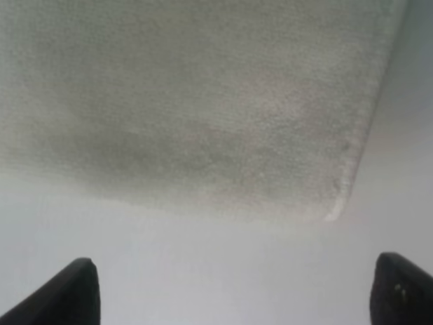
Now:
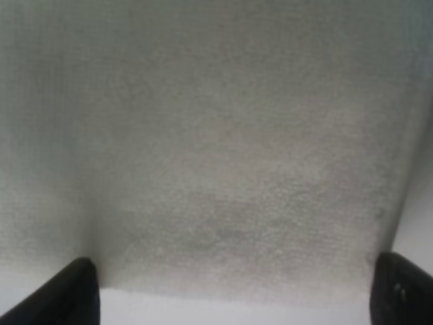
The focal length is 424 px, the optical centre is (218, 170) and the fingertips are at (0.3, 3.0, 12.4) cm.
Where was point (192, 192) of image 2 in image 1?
[189, 121]
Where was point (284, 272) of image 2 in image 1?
[264, 191]
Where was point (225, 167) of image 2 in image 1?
[218, 100]
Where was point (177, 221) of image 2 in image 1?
[175, 145]
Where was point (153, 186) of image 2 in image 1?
[156, 112]
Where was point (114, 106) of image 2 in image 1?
[126, 39]
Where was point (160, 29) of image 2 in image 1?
out of view
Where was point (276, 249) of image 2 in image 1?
[258, 173]
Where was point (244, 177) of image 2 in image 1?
[234, 111]
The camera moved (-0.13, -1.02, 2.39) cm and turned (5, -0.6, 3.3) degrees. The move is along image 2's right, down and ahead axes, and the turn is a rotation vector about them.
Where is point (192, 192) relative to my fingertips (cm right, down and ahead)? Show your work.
Same point in image 1: (189, 121)
Lens distortion: small
Without the rotation = (189, 121) rotated by (-5, 0.6, -3.3) degrees = (192, 160)
Shift in y = 160 - 192 = -32 px
Pixels from centre = 160 - 170 = -10 px
Depth = (focal length * move down - pixels from centre * move ahead) / shift = (424 * (-1.02) - (-10) * 2.39) / (-32) = (-432.48 - (-23.9)) / (-32) = -408.58 / (-32) = 12.8 cm
Right of the camera = (x - centre x) * depth / focal length = (192 - 218) * 12.8 / 424 = -0.8 cm
Down from the camera = (y - centre y) * depth / focal length = (192 - 170) * 12.8 / 424 = 0.7 cm
From the fingertips = (right, down, depth) - fingertips = (-0.8, 0.7, 12.8) - (0.3, 3.0, 12.4) = (-1.1, -2.3, 0.4) cm
Between the fingers? no
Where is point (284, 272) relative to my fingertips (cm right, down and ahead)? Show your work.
Same point in image 1: (264, 191)
Lens distortion: small
Without the rotation = (264, 191) rotated by (-5, 0.6, -3.3) degrees = (271, 226)
Shift in y = 226 - 272 = -46 px
Pixels from centre = 226 - 170 = 56 px
Depth = (focal length * move down - pixels from centre * move ahead) / shift = (424 * (-1.02) - 56 * 2.39) / (-46) = (-432.48 - 133.84) / (-46) = -566.32 / (-46) = 12.3 cm
Right of the camera = (x - centre x) * depth / focal length = (284 - 218) * 12.3 / 424 = 1.9 cm
Down from the camera = (y - centre y) * depth / focal length = (272 - 170) * 12.3 / 424 = 3.0 cm
From the fingertips = (right, down, depth) - fingertips = (1.9, 3.0, 12.3) - (0.3, 3.0, 12.4) = (1.6, 0.0, -0.1) cm
Between the fingers? yes
